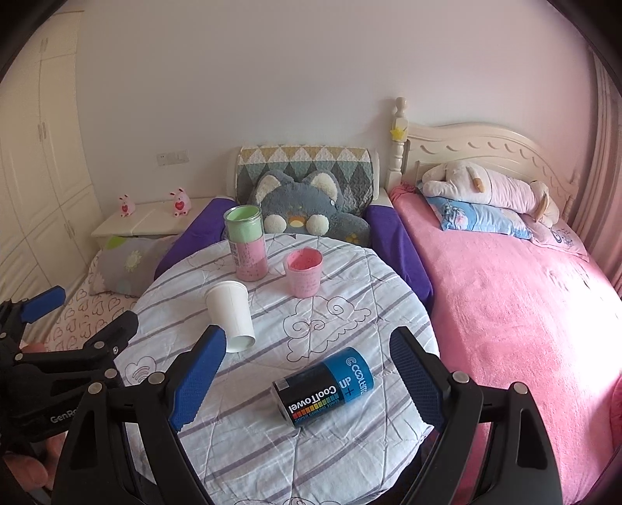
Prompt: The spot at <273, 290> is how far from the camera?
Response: Around 44.1 centimeters.

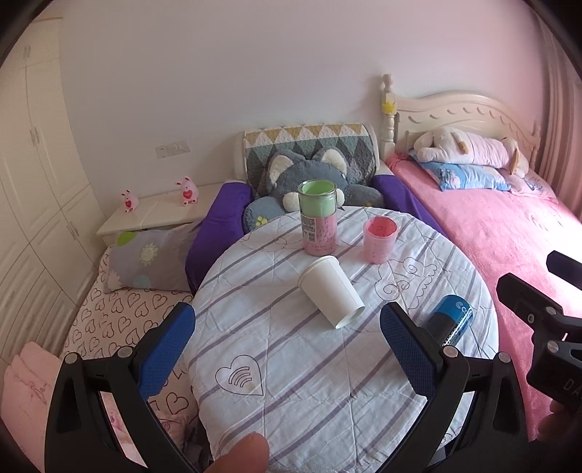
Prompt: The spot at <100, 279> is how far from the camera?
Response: Around 105.0 centimeters.

